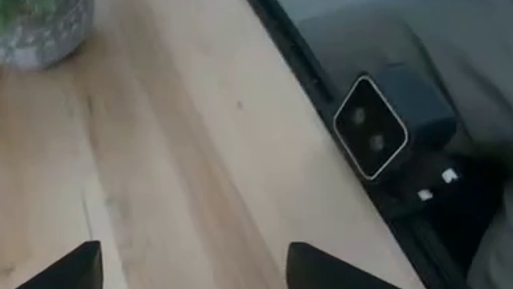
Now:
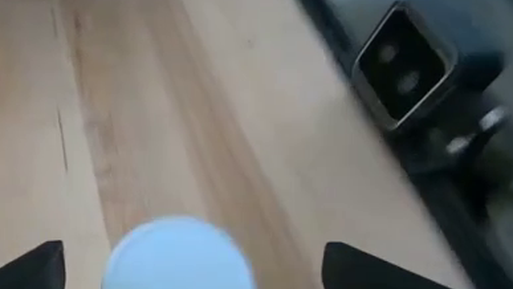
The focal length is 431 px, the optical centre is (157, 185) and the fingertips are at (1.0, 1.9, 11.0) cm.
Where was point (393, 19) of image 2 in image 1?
[360, 86]
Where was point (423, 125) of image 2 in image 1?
[395, 177]
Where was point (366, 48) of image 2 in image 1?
[341, 109]
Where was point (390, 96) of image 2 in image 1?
[364, 153]
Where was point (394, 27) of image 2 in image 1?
[362, 93]
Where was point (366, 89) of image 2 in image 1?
[345, 144]
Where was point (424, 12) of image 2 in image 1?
[384, 85]
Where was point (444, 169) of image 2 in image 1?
[419, 213]
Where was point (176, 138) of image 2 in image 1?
[181, 205]
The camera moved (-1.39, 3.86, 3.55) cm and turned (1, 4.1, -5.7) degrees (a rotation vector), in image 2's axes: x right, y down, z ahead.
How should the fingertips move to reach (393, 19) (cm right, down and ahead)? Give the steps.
Same point in image 1: (360, 86)
Lens distortion: small
Corrected for the turn = (360, 86) rotated by (-1, -4.1, 5.7) degrees = (331, 115)
Shift in y = 115 - 19 = 96 px
Pixels from centre = 115 - 185 = -70 px
Depth = (focal length * move down - pixels from centre * move ahead) / shift = (431 * 3.86 - (-70) * 3.55) / 96 = (1663.66 - (-248.5)) / 96 = 1912.16 / 96 = 19.9 cm
Right of the camera: about 11.0 cm
Down from the camera: about -7.8 cm
Offset = (right, down, depth) - fingertips = (11.0, -7.8, 19.9) - (1.0, 1.9, 11.0) = (10.0, -9.7, 8.9) cm
Between the fingers? no
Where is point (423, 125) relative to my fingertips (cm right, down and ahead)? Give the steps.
Same point in image 1: (395, 177)
Lens distortion: small
Corrected for the turn = (395, 177) rotated by (-1, -4.1, 5.7) degrees = (356, 206)
Shift in y = 206 - 125 = 81 px
Pixels from centre = 206 - 185 = 21 px
Depth = (focal length * move down - pixels from centre * move ahead) / shift = (431 * 3.86 - 21 * 3.55) / 81 = (1663.66 - 74.55) / 81 = 1589.11 / 81 = 19.6 cm
Right of the camera = (x - centre x) * depth / focal length = (423 - 157) * 19.6 / 431 = 12.1 cm
Down from the camera = (y - centre y) * depth / focal length = (125 - 185) * 19.6 / 431 = -2.7 cm
Offset = (right, down, depth) - fingertips = (12.1, -2.7, 19.6) - (1.0, 1.9, 11.0) = (11.1, -4.6, 8.6) cm
Between the fingers? no
